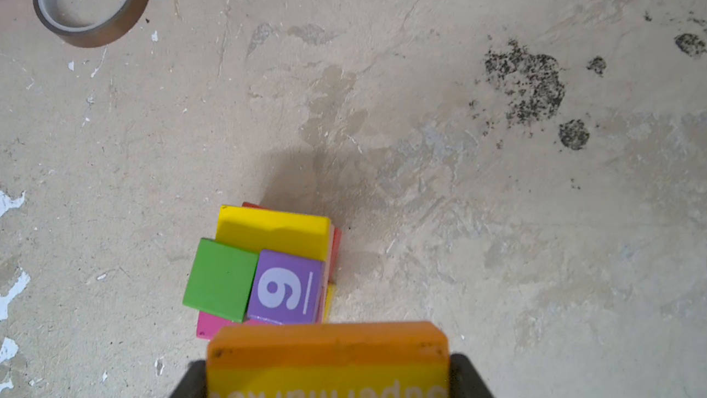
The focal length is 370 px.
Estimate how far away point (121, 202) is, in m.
0.267
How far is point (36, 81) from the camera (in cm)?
29.8
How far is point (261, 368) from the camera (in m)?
0.076
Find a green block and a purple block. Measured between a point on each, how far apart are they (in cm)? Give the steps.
Green block: pixel (223, 267), depth: about 17.1 cm
Purple block: pixel (289, 278), depth: about 16.6 cm
Difference across the image: about 3.1 cm
Depth difference = 17.1 - 16.6 = 0.5 cm
Distance = sqrt(difference across the image^2 + depth difference^2) = sqrt(3.1^2 + 0.5^2) = 3.1 cm
